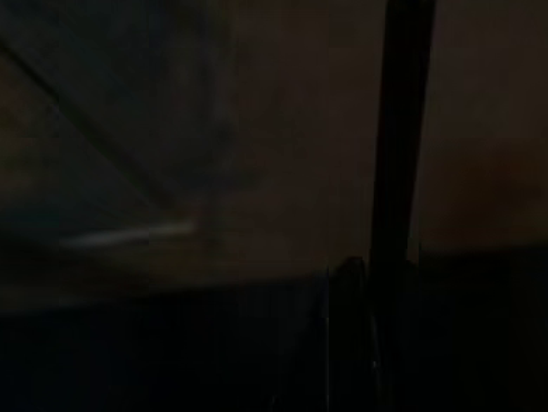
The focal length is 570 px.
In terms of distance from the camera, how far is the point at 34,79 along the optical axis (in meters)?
0.22

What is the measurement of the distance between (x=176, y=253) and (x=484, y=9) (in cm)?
37.8

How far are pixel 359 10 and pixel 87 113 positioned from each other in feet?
0.41

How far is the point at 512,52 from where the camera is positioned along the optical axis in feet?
0.76

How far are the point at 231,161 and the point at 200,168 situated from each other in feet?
0.06

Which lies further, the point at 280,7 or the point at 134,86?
the point at 134,86

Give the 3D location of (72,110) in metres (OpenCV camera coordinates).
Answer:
(-0.084, -0.040, 0.247)

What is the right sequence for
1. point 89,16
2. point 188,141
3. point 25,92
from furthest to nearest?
point 188,141 > point 25,92 > point 89,16

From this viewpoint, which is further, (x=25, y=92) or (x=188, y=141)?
(x=188, y=141)

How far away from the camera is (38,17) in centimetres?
18.7

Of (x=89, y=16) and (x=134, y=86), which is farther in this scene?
(x=134, y=86)

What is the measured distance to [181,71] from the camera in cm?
22.5

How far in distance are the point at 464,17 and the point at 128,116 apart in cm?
14.7

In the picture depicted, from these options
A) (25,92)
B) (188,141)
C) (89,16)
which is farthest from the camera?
(188,141)

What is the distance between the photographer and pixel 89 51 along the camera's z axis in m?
0.21

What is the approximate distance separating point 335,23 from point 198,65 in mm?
55

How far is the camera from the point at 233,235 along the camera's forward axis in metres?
0.48

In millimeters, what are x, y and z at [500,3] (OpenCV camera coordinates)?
(83, -74, 199)

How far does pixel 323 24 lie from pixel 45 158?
162 mm

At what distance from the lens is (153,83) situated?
232 millimetres

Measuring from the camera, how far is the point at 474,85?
0.26 metres

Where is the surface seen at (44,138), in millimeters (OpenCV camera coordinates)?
(-105, -31, 270)

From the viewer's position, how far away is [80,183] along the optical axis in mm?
329
